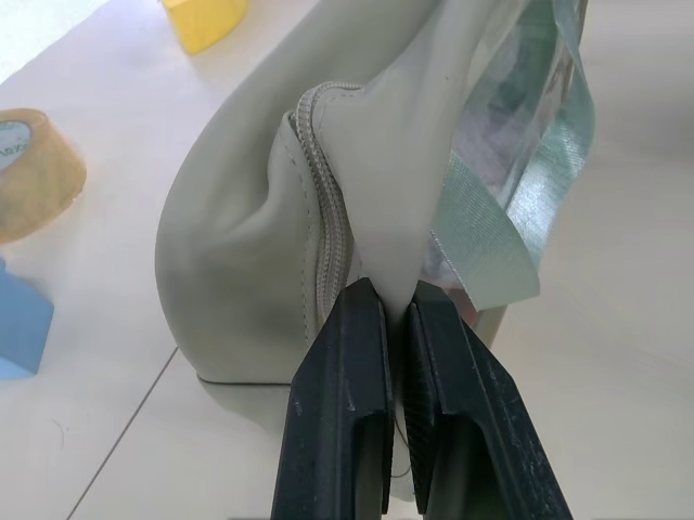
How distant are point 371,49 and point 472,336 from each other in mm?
74

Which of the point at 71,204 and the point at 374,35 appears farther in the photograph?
the point at 71,204

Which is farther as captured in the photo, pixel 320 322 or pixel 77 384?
pixel 77 384

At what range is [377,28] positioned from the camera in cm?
10.1

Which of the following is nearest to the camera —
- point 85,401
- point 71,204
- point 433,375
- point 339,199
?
point 433,375

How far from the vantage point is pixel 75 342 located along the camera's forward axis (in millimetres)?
256

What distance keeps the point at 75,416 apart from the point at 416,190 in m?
0.238

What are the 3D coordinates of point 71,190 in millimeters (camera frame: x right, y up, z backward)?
(-217, 57, -332)

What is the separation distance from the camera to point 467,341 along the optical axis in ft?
0.232

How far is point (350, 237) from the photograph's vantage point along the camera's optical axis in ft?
0.319

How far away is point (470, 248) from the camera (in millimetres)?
122

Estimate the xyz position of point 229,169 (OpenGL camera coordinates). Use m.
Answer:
(-0.028, 0.022, -0.101)

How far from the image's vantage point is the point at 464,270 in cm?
12.5

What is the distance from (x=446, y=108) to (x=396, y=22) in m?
0.028

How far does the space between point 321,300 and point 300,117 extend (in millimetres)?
44

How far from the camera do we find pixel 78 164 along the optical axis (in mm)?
344

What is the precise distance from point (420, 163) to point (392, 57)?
3.8 centimetres

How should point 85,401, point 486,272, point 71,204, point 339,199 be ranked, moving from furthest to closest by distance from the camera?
point 71,204
point 85,401
point 486,272
point 339,199

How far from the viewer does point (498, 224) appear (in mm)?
124

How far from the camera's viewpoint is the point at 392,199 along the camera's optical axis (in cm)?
8.2

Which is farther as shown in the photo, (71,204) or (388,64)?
(71,204)

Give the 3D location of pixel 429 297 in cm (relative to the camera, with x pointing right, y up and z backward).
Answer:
(1.6, -0.7, -8.2)

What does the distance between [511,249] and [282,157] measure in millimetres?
74
